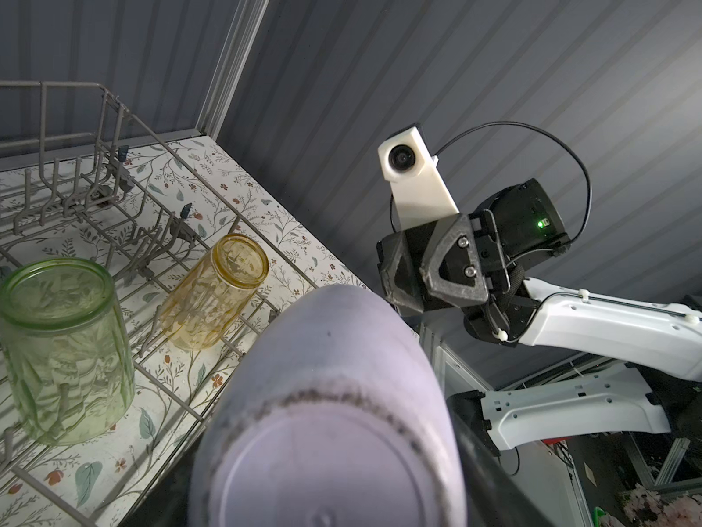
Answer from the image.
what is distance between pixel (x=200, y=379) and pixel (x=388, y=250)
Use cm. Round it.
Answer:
About 30 cm apart.
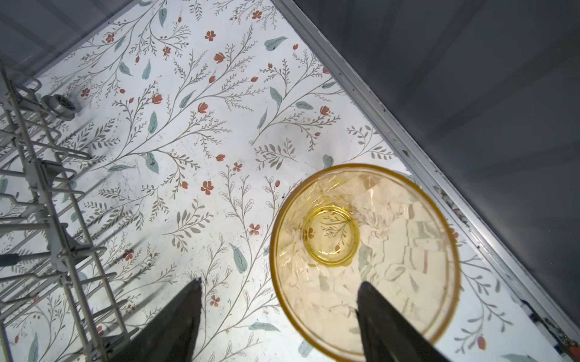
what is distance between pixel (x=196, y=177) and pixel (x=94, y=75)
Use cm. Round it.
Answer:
About 24 cm apart.
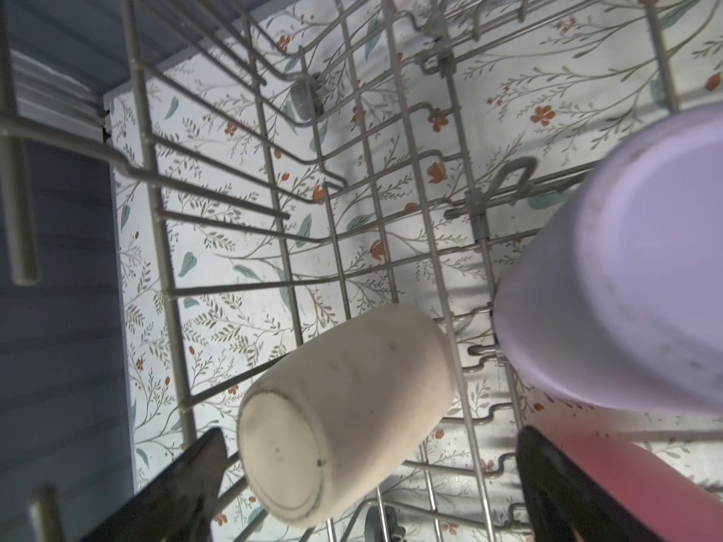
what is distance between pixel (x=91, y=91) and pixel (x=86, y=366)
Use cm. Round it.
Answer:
About 35 cm apart.
